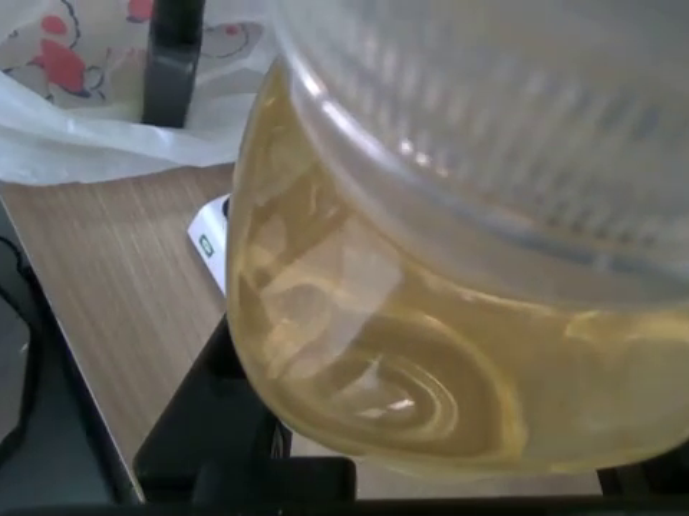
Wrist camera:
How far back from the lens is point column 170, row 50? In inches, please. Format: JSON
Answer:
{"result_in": 14.0}
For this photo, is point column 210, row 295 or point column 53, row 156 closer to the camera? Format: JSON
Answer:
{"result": "point column 53, row 156"}
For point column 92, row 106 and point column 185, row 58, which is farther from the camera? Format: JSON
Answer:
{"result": "point column 92, row 106"}
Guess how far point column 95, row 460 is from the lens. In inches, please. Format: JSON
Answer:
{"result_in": 38.7}
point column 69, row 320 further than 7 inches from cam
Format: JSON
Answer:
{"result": true}
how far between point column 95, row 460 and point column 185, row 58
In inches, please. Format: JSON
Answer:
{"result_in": 36.3}
